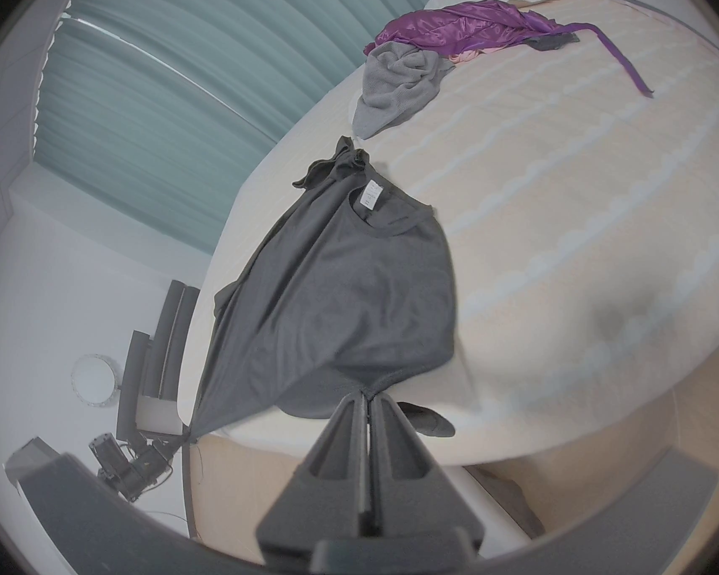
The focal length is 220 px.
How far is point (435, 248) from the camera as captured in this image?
0.634ft

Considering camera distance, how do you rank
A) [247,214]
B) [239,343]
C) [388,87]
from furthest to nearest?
1. [247,214]
2. [239,343]
3. [388,87]

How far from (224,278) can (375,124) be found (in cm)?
63.4

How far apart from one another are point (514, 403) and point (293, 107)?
1801 millimetres

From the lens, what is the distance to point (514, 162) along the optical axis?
0.165 m

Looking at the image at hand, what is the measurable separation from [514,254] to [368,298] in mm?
137

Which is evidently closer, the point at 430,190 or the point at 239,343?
the point at 430,190

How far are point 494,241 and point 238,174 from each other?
79.70 inches

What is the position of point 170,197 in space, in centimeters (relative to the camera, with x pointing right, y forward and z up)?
(-180.5, 156.9, 84.6)

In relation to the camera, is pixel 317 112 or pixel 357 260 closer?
pixel 357 260

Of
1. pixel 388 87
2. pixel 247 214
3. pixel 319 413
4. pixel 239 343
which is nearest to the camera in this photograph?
pixel 319 413

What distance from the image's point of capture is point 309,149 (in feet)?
1.921

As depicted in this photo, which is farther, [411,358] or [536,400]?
[411,358]

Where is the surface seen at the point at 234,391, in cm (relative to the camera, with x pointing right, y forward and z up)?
(-22.1, 33.1, -18.4)

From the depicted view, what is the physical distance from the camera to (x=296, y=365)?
0.811ft

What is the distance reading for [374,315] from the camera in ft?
0.677

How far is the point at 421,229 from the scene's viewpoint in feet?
0.688

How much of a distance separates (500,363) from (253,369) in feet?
1.095

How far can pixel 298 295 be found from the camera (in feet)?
0.996

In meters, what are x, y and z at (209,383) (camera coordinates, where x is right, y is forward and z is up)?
(-0.347, 0.421, -0.222)

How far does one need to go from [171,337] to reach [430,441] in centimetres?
245.3

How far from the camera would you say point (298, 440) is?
22.5 centimetres

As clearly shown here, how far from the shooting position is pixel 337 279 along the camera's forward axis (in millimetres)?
259
